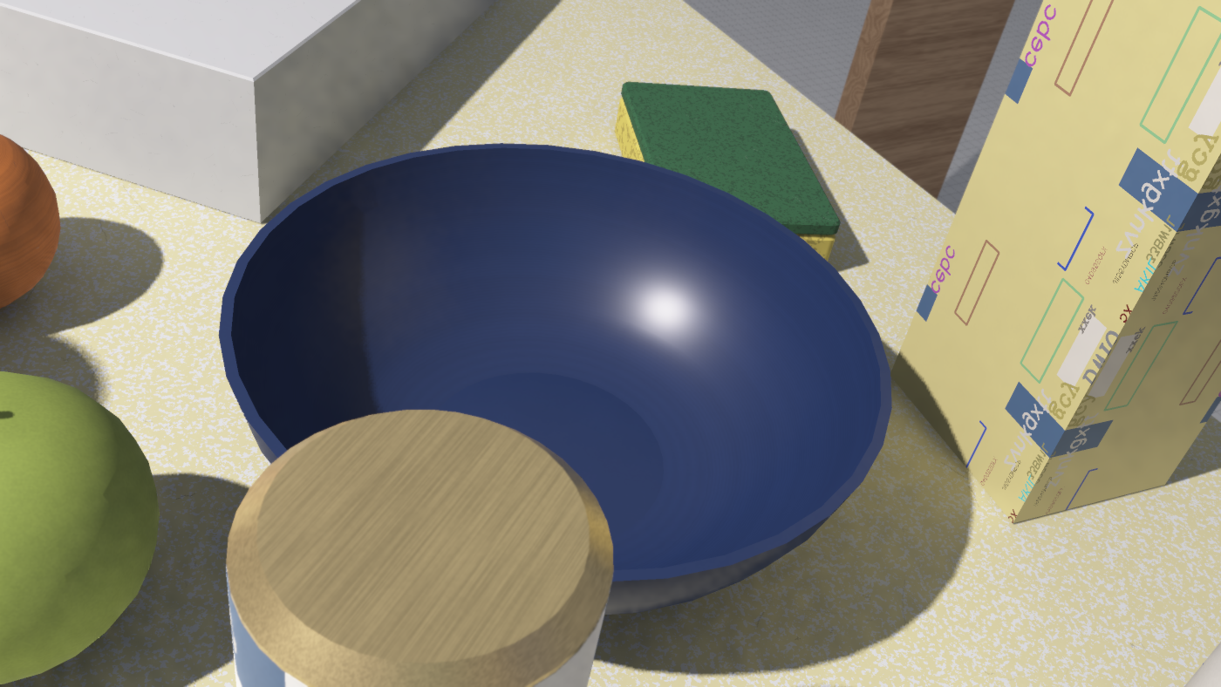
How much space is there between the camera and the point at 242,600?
14.8cm

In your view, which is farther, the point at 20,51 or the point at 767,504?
the point at 20,51

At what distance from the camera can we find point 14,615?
0.242 meters

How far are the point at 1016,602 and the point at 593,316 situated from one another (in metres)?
0.162

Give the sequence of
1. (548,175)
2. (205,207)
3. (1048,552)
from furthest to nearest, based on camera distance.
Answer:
(205,207) → (548,175) → (1048,552)

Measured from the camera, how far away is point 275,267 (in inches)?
13.09

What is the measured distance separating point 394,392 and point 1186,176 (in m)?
0.231

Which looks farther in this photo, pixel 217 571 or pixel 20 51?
pixel 20 51

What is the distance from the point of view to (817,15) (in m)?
2.953

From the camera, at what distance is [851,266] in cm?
46.7

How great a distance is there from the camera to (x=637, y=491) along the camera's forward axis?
1.143 ft

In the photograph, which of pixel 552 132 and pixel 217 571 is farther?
pixel 552 132

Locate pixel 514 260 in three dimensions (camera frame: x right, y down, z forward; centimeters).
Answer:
(-3.3, -2.8, 39.4)

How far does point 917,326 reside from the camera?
1.303 ft

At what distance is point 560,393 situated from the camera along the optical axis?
0.376 m

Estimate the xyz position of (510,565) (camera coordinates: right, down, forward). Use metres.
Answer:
(-0.013, 0.030, 0.155)

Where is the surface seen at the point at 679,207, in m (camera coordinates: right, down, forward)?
(0.023, -0.046, 0.389)

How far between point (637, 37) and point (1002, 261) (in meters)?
0.299

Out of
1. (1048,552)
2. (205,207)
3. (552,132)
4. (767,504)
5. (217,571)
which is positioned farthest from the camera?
(552,132)

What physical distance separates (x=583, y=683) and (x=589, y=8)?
1.668 feet

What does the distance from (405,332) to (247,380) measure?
8.2 cm

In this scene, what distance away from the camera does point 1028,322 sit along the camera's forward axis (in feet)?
1.142

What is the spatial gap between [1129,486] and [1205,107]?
0.484ft
